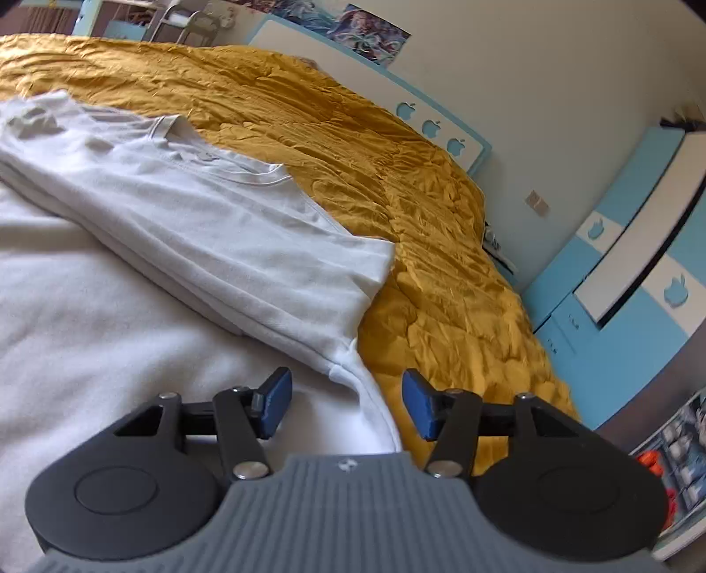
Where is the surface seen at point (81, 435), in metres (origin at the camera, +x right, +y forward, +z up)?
(-0.079, 0.068, -0.041)

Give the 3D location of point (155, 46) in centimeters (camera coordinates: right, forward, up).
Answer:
(-73.6, 82.0, 95.8)

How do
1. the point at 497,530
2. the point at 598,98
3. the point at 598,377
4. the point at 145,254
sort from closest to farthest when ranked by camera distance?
the point at 497,530 → the point at 145,254 → the point at 598,377 → the point at 598,98

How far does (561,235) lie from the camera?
1.84 metres

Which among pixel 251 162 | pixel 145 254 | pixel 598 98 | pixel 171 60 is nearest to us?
pixel 145 254

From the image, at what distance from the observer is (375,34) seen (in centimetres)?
142.9

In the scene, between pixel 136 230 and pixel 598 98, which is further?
pixel 598 98

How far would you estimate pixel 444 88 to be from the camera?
1540mm

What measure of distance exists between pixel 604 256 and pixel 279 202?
1.87 m

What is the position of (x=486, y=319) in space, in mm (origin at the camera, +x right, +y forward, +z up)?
(200, 452, -33)

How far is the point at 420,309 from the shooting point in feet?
1.13

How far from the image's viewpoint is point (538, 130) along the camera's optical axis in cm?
155.3

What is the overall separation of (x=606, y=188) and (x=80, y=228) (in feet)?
8.13

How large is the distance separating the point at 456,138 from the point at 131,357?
190.0 centimetres

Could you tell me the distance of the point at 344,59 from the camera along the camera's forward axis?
1493mm

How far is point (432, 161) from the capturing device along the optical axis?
1453 millimetres

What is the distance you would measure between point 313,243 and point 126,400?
0.23m

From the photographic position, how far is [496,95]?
1506 millimetres

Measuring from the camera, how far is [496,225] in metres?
1.88

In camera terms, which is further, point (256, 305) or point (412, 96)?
point (412, 96)

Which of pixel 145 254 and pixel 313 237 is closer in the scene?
pixel 145 254

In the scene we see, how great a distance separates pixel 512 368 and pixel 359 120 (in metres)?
1.34

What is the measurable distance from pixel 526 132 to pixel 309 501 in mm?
2117
